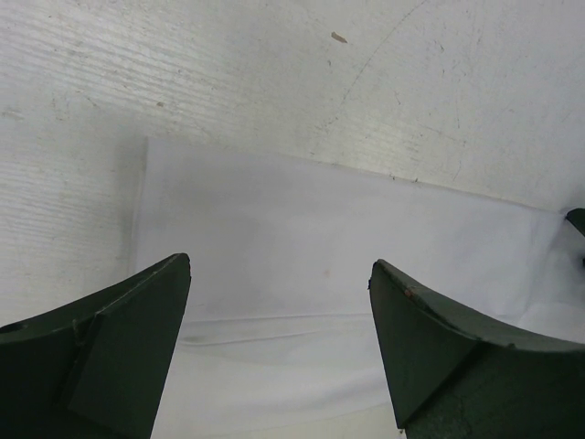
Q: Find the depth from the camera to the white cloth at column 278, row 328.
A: 0.281m
